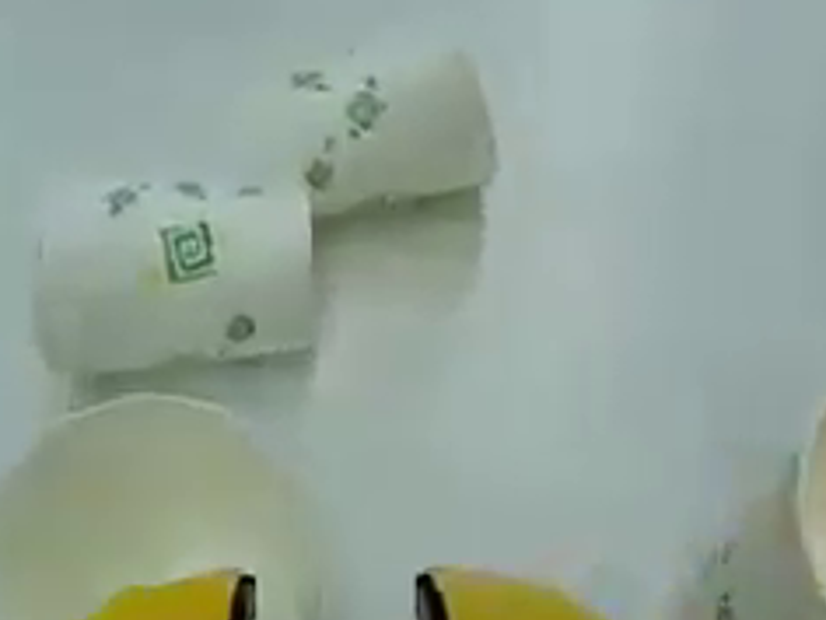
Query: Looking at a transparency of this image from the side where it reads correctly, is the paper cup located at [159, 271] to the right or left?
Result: Left.
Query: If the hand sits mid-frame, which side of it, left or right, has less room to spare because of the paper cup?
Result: Left.
